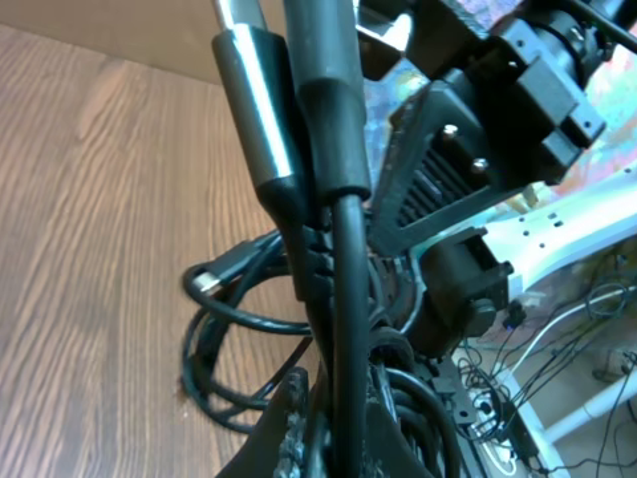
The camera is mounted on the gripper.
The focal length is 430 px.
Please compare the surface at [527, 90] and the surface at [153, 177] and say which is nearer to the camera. the surface at [527, 90]
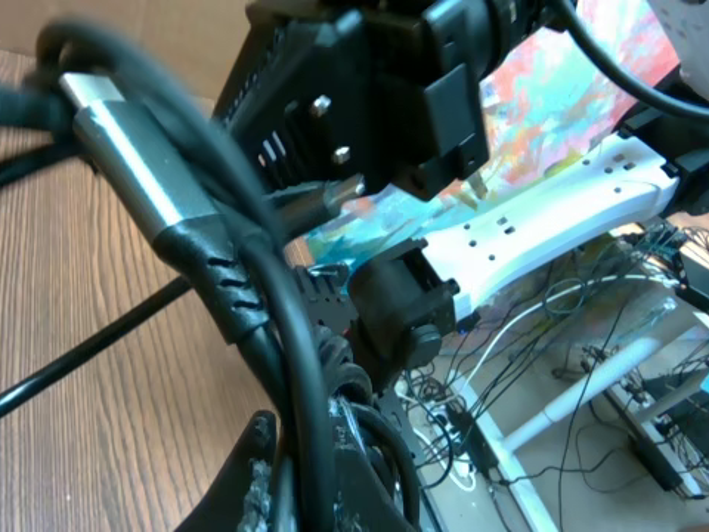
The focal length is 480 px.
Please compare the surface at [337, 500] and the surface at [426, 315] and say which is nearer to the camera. the surface at [337, 500]
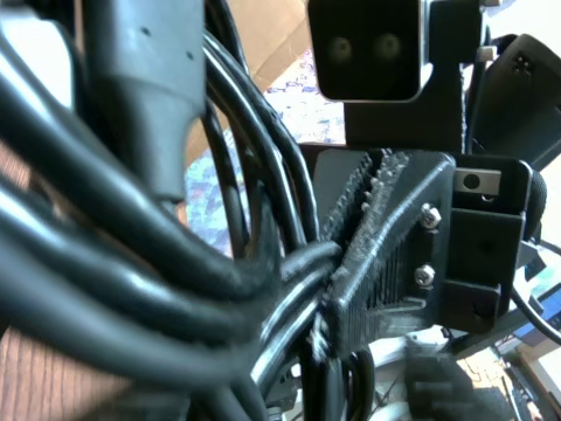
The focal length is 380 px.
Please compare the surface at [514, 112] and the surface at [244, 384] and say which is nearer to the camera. the surface at [244, 384]
